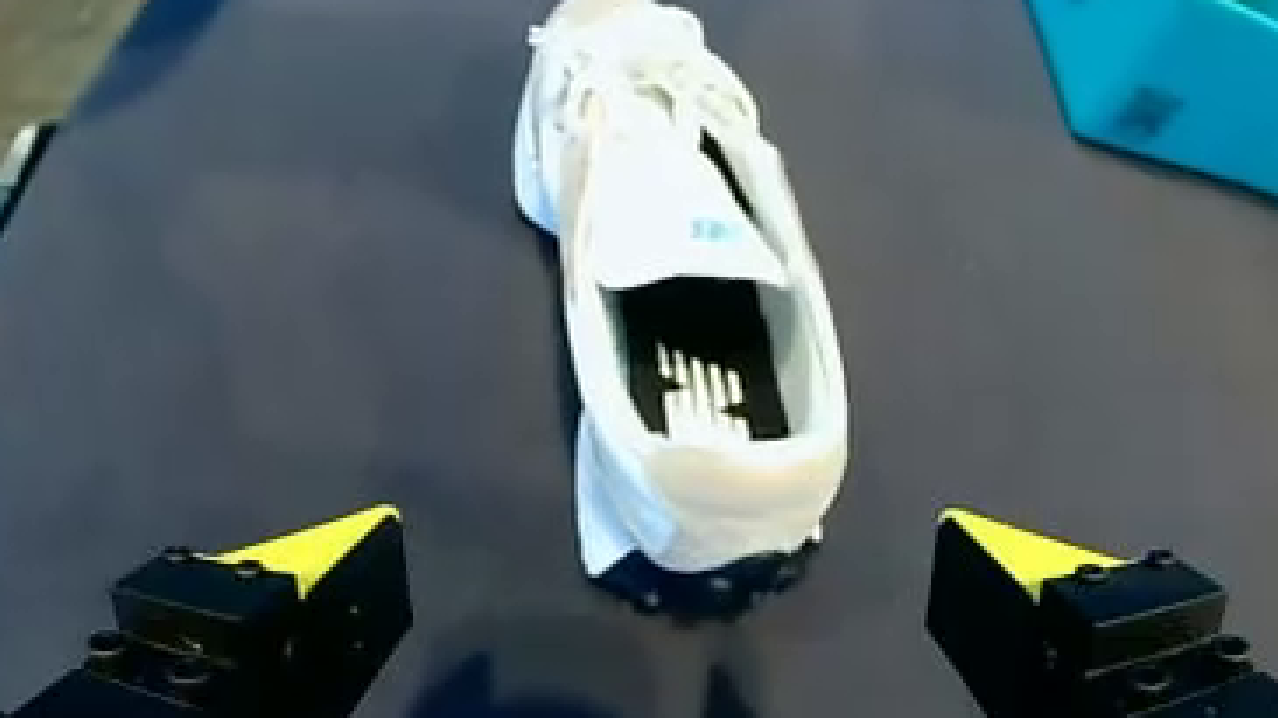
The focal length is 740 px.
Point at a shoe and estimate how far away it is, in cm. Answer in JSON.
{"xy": [667, 127], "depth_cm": 26.8}
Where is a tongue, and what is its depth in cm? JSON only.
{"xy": [667, 218], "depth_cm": 23.9}
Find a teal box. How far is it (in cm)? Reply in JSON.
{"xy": [1265, 85], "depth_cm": 35.6}
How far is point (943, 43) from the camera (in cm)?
46.1
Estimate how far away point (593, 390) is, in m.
0.219
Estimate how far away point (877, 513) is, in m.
0.293
